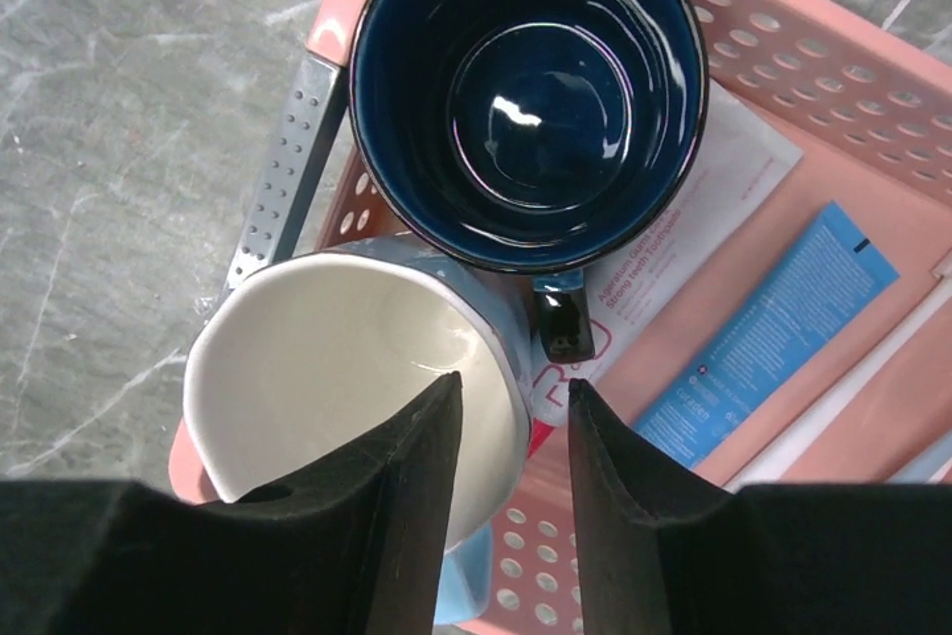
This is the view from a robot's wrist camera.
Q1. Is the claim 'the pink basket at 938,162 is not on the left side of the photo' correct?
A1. yes

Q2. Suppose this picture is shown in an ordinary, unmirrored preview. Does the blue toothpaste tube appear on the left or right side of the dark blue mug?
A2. right

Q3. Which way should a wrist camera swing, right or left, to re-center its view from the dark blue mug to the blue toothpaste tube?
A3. right

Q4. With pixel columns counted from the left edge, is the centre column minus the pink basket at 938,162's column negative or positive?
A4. negative

